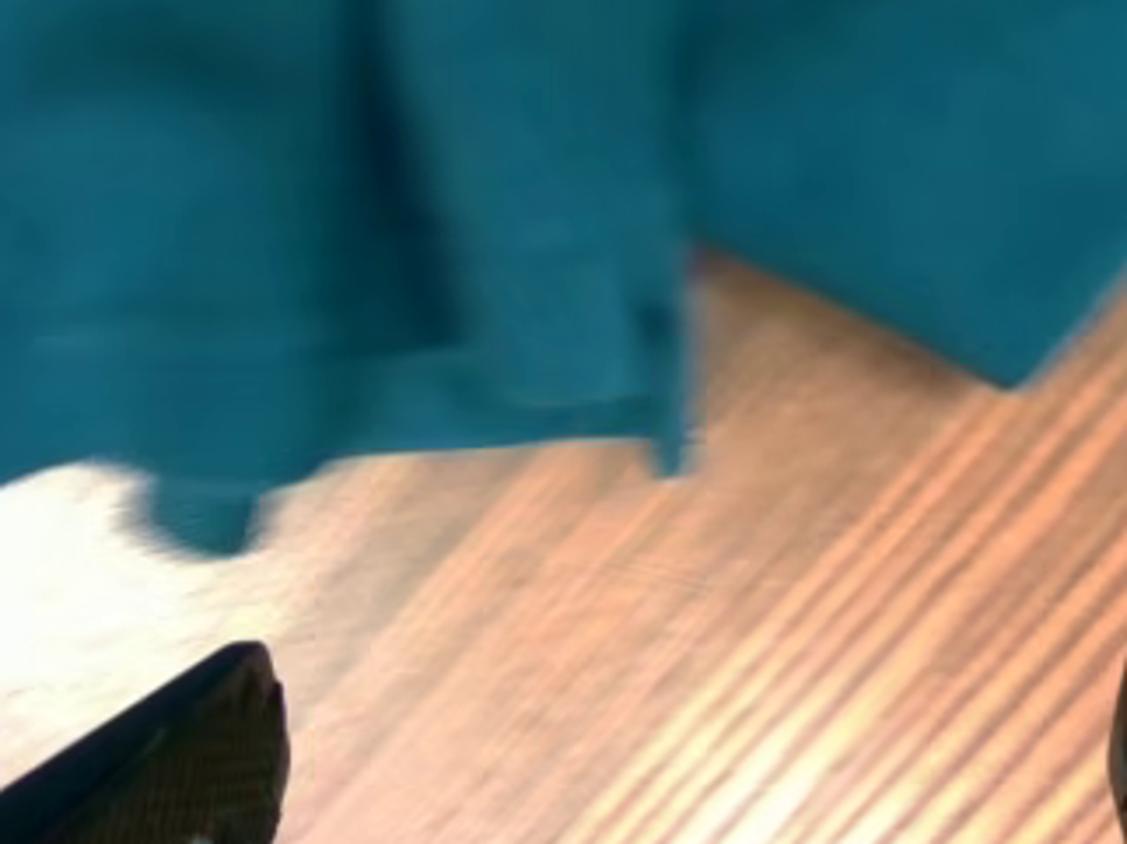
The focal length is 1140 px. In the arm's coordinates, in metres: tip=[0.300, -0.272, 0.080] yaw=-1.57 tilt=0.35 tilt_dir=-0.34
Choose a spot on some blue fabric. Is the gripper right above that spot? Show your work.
Blue fabric: pixel (222, 19)
Where the gripper would land: (634, 438)
Error right in the picture ~ -0.055 m
Error up in the picture ~ 0.062 m
Picture right, in the arm's axes = (cos(yaw), sin(yaw)) = (cos(-1.57), sin(-1.57)) = (0.001, -1.000)
Picture up, in the arm's axes = (-sin(yaw), cos(yaw)) = (1.000, 0.001)
Move = error right * picture right + error up * picture up = -0.055 * (0.001, -1.000) + 0.062 * (1.000, 0.001) = (0.062, 0.055) m
Goal = tip + move = (0.300, -0.272) + (0.062, 0.055) = (0.362, -0.217) m
Length of the move = sqrt(0.062**2 + 0.055**2) = 0.083 m
Lined up (within 0.02 m)? 0.083 >= 0.02, so no
